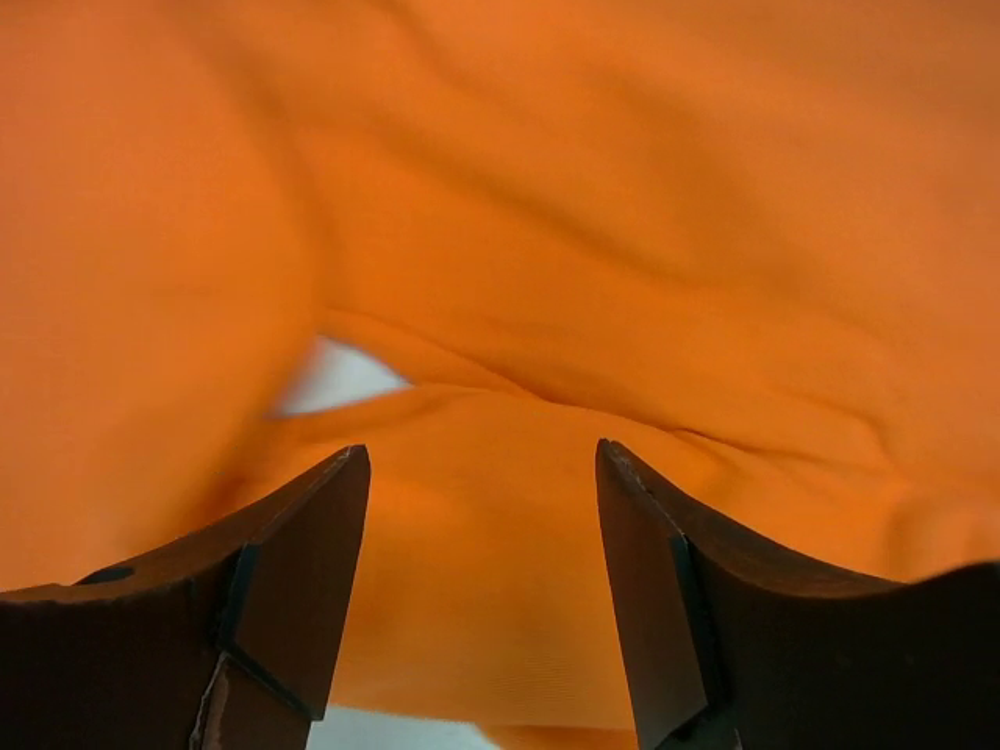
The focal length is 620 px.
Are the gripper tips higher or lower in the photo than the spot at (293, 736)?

higher

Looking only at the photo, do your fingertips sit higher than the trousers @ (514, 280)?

no

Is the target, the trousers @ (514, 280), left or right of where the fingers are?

right

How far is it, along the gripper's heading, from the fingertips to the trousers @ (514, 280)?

around 118 mm

